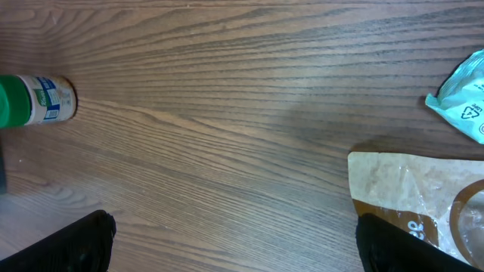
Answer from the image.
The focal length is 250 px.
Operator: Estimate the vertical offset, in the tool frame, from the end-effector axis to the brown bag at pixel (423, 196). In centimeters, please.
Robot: down by 4.8
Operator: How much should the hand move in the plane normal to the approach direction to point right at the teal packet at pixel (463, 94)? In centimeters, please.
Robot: right by 15.9, up by 2.6
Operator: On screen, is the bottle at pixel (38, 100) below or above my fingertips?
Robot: above
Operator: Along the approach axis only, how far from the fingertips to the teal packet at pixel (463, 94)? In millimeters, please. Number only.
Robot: 99
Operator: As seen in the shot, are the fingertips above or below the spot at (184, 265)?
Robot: above
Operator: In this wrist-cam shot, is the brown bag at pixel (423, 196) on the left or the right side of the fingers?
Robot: right
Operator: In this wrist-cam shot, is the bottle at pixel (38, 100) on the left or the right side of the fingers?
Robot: left
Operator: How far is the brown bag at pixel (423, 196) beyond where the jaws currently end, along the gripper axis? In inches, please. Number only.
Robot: 3.0
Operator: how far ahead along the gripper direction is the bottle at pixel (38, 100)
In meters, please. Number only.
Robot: 0.231
